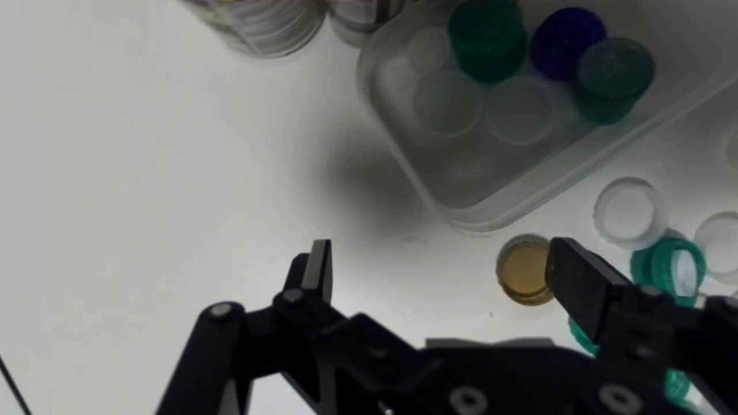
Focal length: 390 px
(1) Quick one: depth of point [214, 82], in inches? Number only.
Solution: 9.5
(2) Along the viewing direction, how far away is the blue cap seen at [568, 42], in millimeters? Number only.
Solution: 227
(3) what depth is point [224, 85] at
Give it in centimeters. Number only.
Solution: 24.2
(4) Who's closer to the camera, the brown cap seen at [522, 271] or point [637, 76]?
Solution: point [637, 76]
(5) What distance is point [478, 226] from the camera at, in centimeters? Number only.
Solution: 24.9
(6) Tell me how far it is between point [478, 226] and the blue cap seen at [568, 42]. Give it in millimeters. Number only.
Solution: 118
